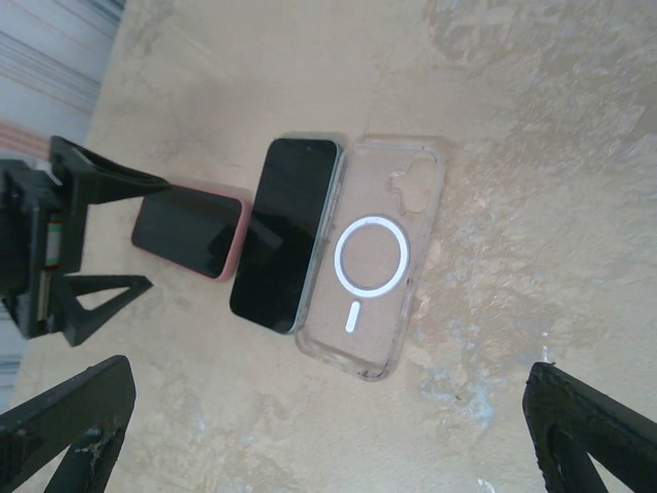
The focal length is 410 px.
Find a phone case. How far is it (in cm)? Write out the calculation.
Location: (356, 303)
Endpoints: (340, 368), (399, 138)
Apparent size = √((399 − 340)² + (368 − 138)²) = 237 px
Physical size ≈ 16.2 cm
Distance = focal length × physical size ÷ apparent size = 410 × 16.2 ÷ 237 = 28.0 cm
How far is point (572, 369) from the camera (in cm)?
20.2
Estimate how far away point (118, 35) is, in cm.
53.9
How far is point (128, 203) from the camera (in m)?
0.44
